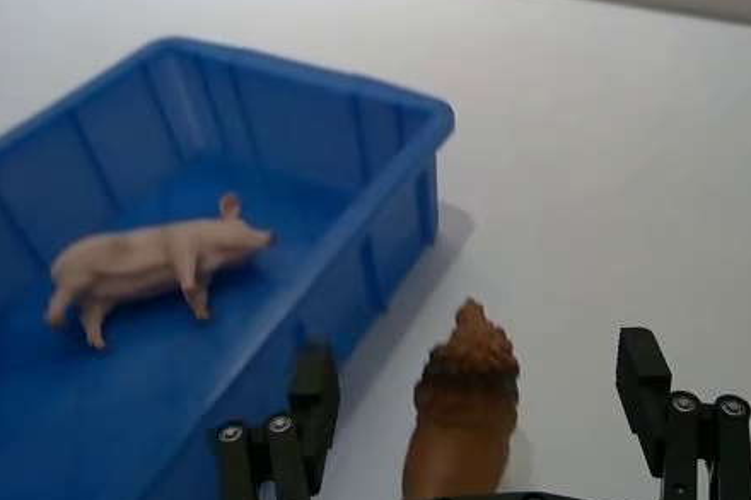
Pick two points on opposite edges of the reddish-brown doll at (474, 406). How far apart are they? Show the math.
Real size ≈ 3.3 cm
Edges: (413, 398), (518, 412)
Size in pixels = sqrt((518 - 413)^2 + (412 - 398)^2) = 106 px
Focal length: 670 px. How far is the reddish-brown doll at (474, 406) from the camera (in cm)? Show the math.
Distance = focal length * real size / size in pixels = 670 * 3.3 / 106 = 20.9 cm
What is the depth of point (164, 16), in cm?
54.0
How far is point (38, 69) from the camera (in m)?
0.486
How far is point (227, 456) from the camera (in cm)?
14.1
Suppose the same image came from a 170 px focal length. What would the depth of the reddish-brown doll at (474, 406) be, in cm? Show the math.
Distance = focal length * real size / size in pixels = 170 * 3.3 / 106 = 5.3 cm
